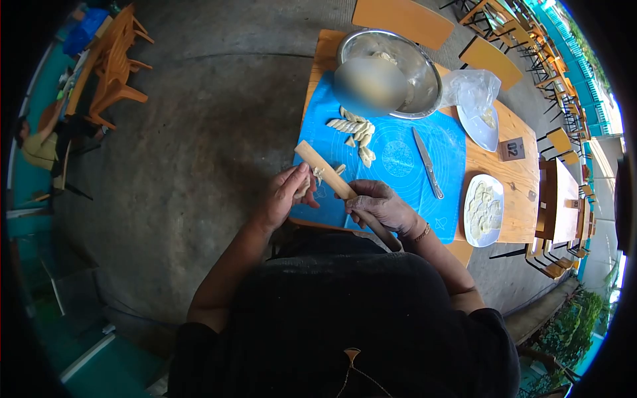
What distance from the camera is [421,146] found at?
489 millimetres

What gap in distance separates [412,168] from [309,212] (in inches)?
11.59

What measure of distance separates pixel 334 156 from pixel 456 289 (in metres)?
0.388

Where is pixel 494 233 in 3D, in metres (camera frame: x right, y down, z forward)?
(0.635, 0.110, 0.534)

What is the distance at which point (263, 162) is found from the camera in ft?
3.946

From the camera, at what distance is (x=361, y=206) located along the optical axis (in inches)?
12.23

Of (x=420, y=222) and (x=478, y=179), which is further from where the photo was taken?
(x=478, y=179)

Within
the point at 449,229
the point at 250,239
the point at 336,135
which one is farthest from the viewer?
the point at 449,229

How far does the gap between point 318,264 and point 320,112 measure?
36.9 cm

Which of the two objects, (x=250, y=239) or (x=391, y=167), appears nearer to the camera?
(x=250, y=239)

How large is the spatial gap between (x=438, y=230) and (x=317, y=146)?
408 millimetres

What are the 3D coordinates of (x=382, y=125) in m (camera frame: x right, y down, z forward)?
(0.162, -0.200, 0.482)

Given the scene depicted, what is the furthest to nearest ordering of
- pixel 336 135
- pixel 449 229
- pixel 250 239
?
pixel 449 229 > pixel 336 135 > pixel 250 239

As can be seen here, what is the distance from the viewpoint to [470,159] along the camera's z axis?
1.701 ft

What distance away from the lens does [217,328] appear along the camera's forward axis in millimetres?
188

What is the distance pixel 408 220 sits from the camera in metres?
0.300

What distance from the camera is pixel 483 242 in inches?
20.72

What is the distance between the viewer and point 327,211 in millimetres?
478

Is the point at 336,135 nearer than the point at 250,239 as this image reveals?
No

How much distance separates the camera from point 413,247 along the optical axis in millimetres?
320

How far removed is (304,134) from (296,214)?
0.190 meters

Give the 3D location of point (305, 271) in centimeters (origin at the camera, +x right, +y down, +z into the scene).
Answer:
(-1.8, 8.2, 23.9)

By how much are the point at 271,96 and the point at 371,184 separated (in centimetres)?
115.3
